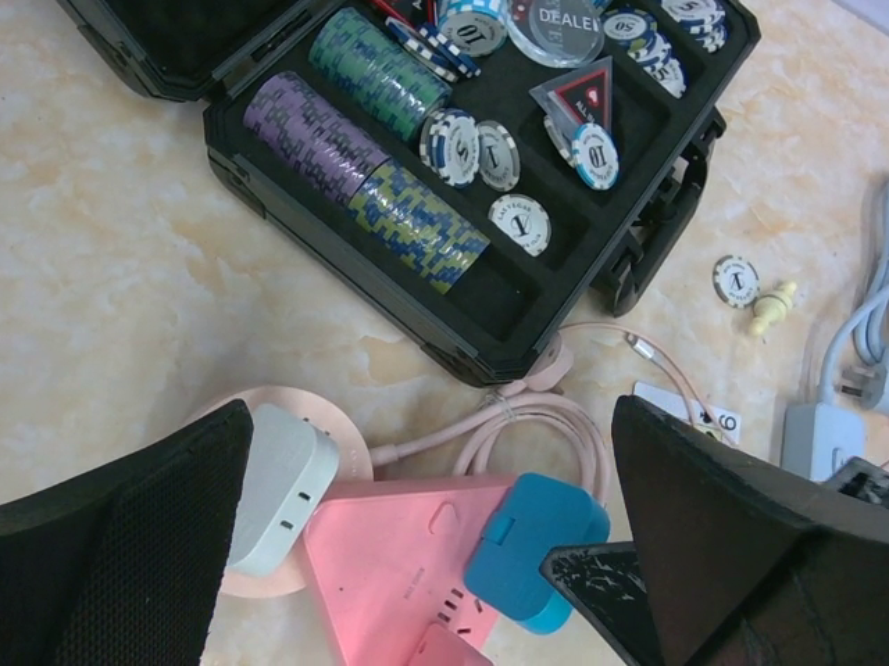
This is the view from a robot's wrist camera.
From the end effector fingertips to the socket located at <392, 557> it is 15.4 cm.
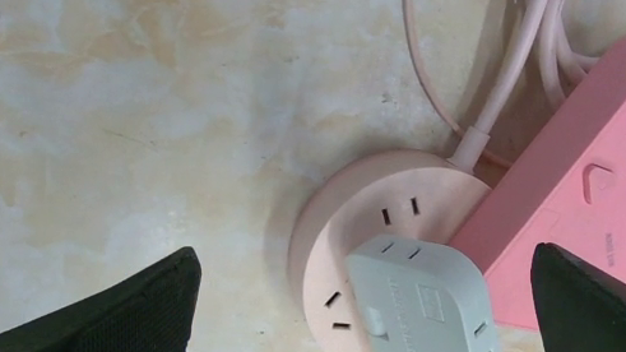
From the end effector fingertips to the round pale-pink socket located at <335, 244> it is 7.0 cm.
